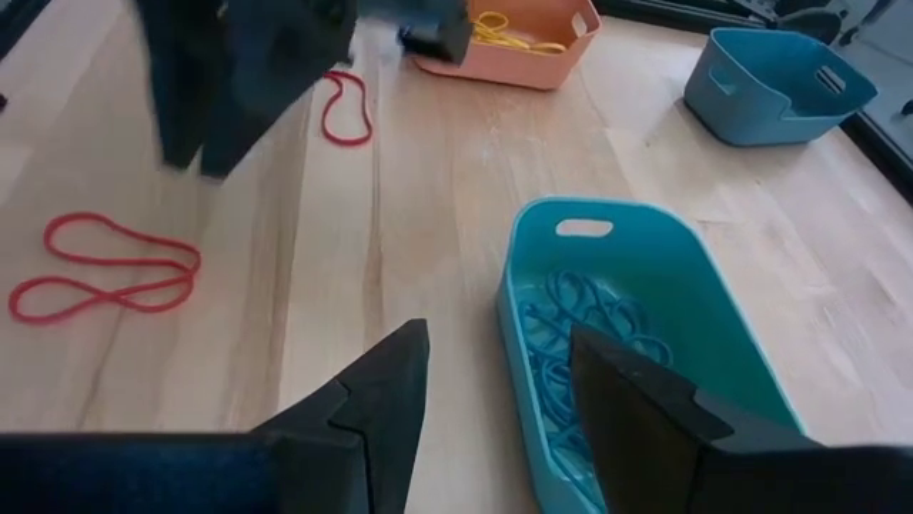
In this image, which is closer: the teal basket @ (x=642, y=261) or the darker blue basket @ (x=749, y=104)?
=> The teal basket.
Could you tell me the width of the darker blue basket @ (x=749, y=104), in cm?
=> Around 16.6 centimeters.
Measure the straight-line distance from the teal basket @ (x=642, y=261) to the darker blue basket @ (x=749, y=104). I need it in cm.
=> Around 22.8 centimeters.
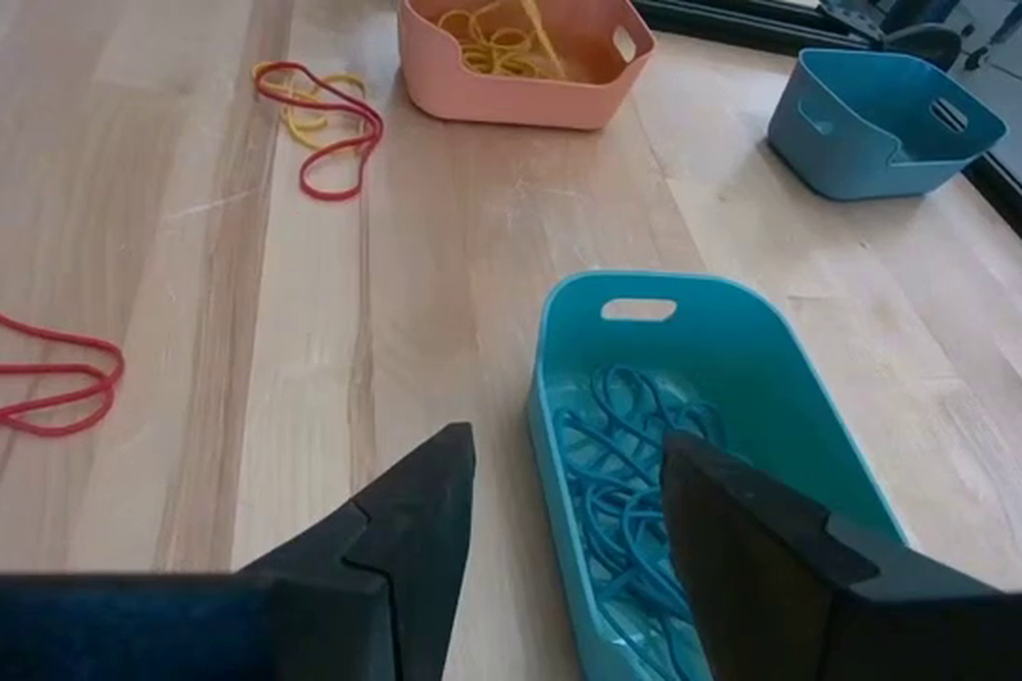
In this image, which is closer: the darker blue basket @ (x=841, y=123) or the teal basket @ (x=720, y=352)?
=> The teal basket.
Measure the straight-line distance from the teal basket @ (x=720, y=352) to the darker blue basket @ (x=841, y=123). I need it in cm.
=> Around 22.9 centimeters.
